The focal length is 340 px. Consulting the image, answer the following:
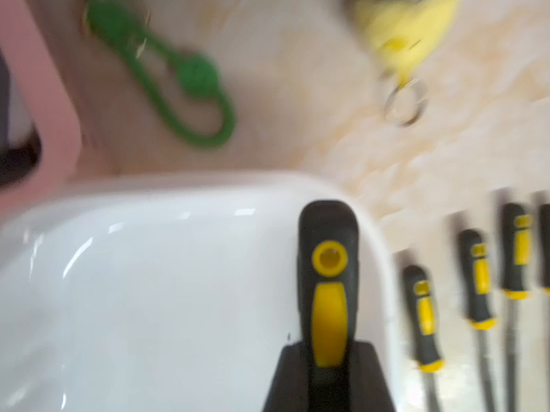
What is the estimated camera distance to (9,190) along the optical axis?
111 mm

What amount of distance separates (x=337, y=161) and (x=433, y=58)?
98 millimetres

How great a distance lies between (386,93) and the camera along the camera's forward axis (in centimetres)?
20.9

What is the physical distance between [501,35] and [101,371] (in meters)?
0.320

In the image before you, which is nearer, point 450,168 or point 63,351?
point 63,351

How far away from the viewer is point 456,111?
21.7 centimetres

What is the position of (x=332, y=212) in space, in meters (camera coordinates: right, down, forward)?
(0.015, 0.001, 0.082)

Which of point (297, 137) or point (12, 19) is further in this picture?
point (297, 137)

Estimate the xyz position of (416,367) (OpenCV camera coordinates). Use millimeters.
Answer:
(93, 98, 219)

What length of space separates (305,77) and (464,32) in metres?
0.124

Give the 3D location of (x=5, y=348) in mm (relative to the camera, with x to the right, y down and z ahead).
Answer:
(-124, 61, 187)

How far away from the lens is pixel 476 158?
220 millimetres

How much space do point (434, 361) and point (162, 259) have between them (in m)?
0.172

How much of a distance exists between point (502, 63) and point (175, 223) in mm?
246

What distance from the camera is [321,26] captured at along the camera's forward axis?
0.202 m

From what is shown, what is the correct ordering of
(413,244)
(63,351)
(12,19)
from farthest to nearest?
(413,244) → (63,351) → (12,19)

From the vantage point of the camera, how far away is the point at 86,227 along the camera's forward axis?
0.612ft

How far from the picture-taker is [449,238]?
0.219 meters

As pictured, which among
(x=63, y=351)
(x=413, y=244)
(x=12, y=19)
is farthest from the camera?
(x=413, y=244)

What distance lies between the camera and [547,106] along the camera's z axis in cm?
22.7

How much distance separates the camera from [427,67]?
0.697 feet

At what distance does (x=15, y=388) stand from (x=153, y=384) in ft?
0.196

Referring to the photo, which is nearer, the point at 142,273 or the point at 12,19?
the point at 12,19
